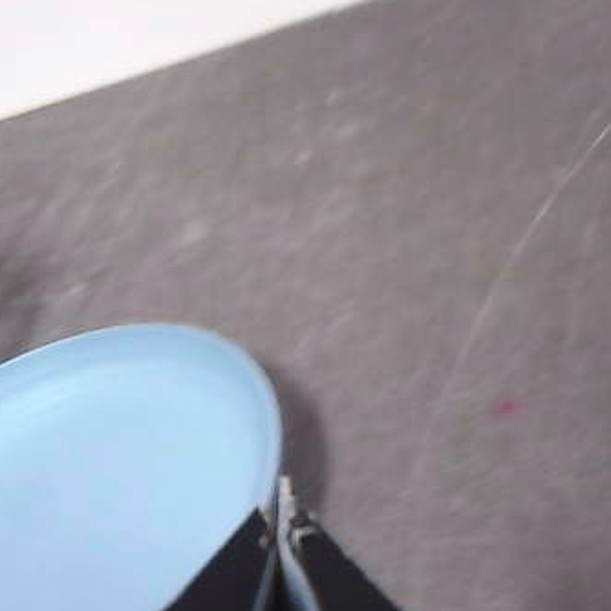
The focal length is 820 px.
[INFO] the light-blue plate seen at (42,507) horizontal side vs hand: Left.
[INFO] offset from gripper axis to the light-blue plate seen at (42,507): Left: 91 mm, down: 94 mm.
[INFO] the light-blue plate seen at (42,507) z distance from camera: 320 mm.
